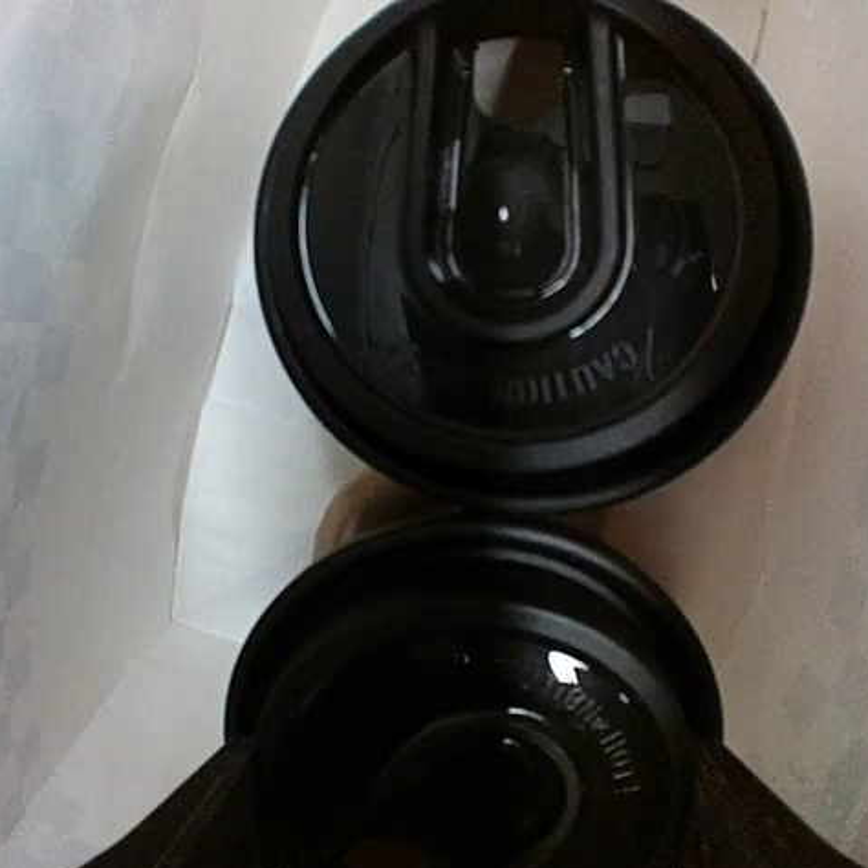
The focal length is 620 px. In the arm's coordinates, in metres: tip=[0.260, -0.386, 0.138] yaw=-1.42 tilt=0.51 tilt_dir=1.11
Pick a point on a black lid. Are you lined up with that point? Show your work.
Black lid: at (469, 696)
Where the gripper would land: (473, 776)
Gap right in the picture ≈ 0.005 m
Gap up in the picture ≈ 0.024 m
Picture right, in the arm's axes = (cos(yaw), sin(yaw)) = (cos(-1.42), sin(-1.42)) = (0.150, -0.989)
Picture up, in the arm's axes = (-sin(yaw), cos(yaw)) = (0.989, 0.150)
Move = gap right × picture right + gap up × picture up = 0.005 × (0.150, -0.989) + 0.024 × (0.989, 0.150) = (0.024, -0.001) m
New position = tip + move = (0.260, -0.386) + (0.024, -0.001) = (0.284, -0.387) m
Length of the move = √(0.024² + (-0.001)²) = 0.024 m
Lined up (within 0.02 m)? 0.024 ≥ 0.02, so no
